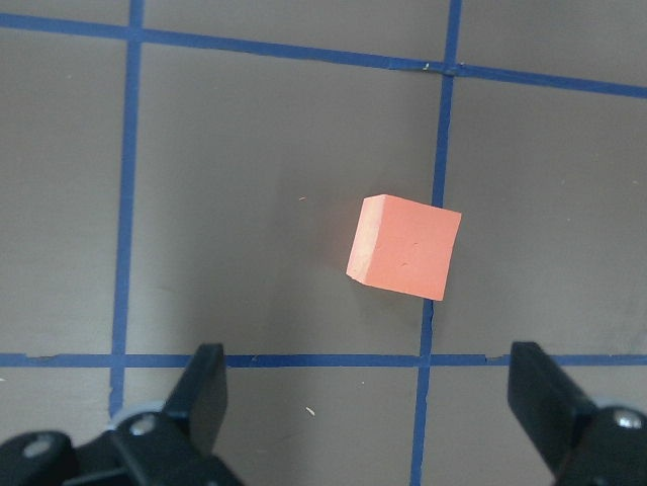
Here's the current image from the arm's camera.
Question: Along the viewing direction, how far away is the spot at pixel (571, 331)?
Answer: approx. 413 mm

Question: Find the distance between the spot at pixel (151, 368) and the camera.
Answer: approx. 359 mm

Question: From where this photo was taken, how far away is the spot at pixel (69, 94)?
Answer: approx. 340 mm

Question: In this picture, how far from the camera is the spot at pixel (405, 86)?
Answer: approx. 376 mm

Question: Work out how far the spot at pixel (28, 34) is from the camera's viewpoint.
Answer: approx. 333 mm

